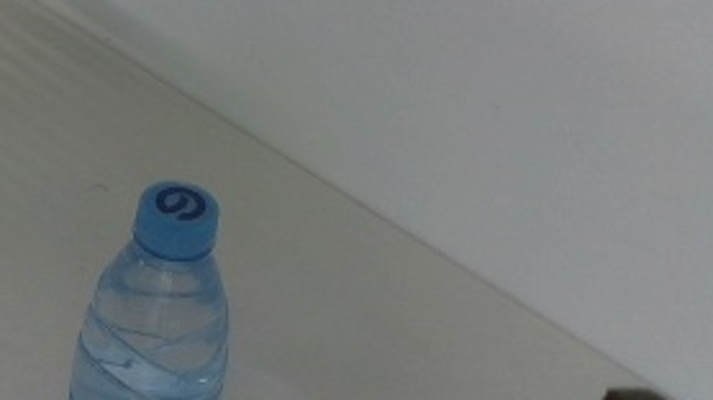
The nearer to the camera, of pixel <327, 134> and the bottle seen at <144, 373>, is the bottle seen at <144, 373>.
The nearer to the camera, of pixel <486, 185> and pixel <211, 339>, is pixel <211, 339>.
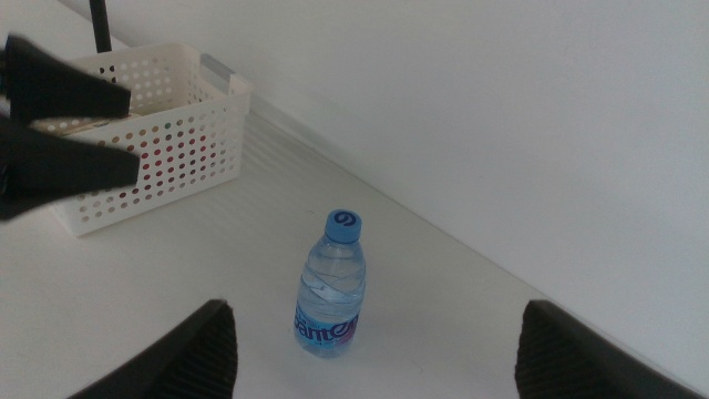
The nearer to the camera, of pixel <197, 216> and the white perforated dustbin seen at <155, 133>, is the white perforated dustbin seen at <155, 133>.
The nearer to the camera, of pixel <619, 125> and pixel <396, 314>, is pixel <619, 125>.
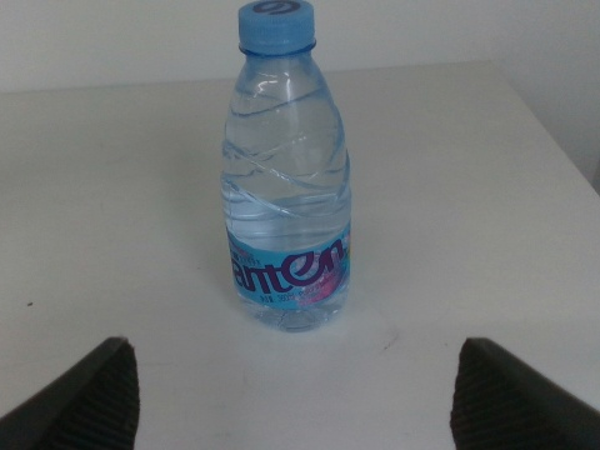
The nearer to the camera, of pixel <130, 270> and pixel <523, 90>, is pixel <130, 270>.
The nearer to the camera, of pixel <453, 166> and pixel <94, 125>, is pixel <453, 166>.
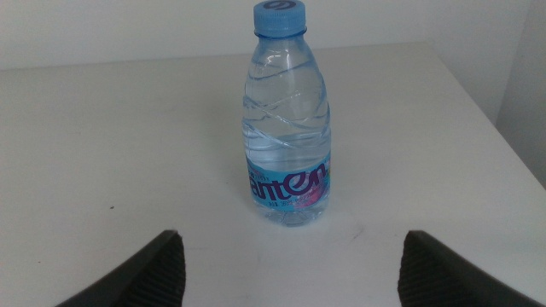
The nearer to the camera, of pixel <85, 211> and pixel <157, 264>, is pixel <157, 264>.
The nearer to the camera, of pixel <210, 135> and pixel <238, 257>, is pixel <238, 257>.
